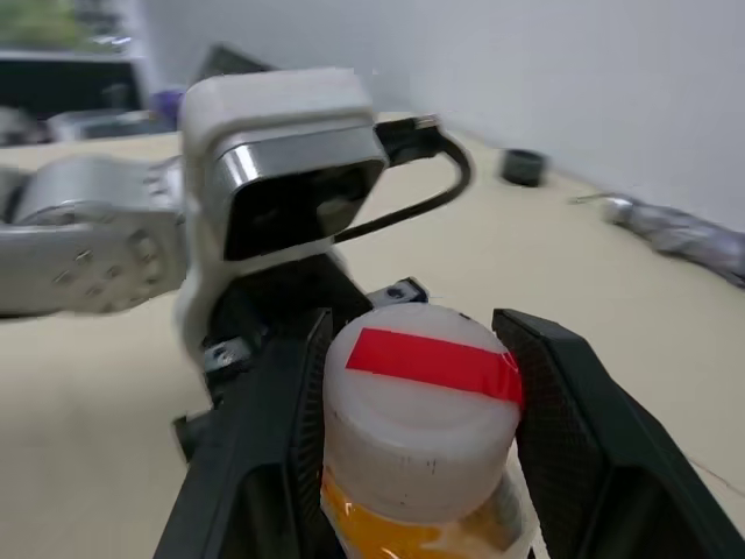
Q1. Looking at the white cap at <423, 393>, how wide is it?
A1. 0.034 metres

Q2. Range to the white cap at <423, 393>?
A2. 0.081 metres

